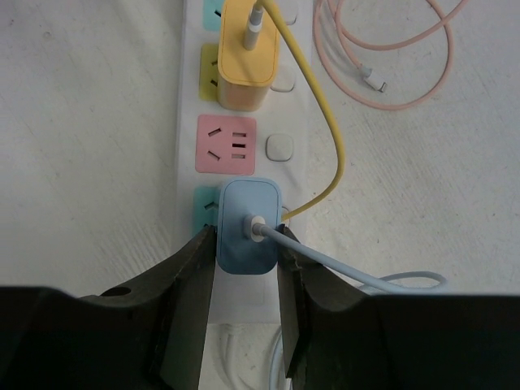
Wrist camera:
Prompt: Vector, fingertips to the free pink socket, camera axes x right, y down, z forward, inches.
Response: (-0.5, -2.0, 1.2)

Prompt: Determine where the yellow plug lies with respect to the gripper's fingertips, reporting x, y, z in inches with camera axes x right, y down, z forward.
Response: (0.0, -2.9, -0.4)

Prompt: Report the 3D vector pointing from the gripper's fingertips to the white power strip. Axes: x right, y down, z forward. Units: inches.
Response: (-0.1, 1.6, 1.2)

